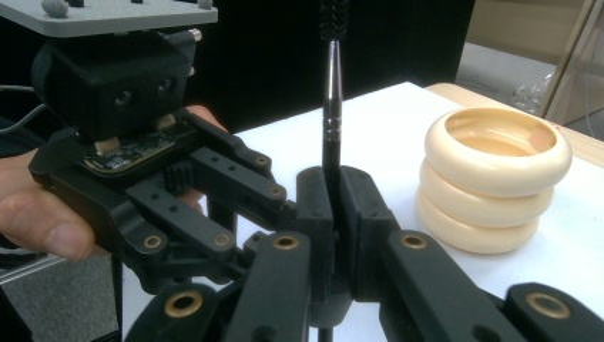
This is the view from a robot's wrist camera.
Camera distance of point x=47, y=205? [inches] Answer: 4.8 inches
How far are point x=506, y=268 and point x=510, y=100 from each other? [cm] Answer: 190.7 centimeters
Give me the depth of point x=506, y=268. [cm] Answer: 25.4 centimeters
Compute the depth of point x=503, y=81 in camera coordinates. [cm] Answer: 194.8 centimeters
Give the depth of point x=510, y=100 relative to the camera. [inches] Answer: 69.9 inches
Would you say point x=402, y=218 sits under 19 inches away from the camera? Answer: Yes
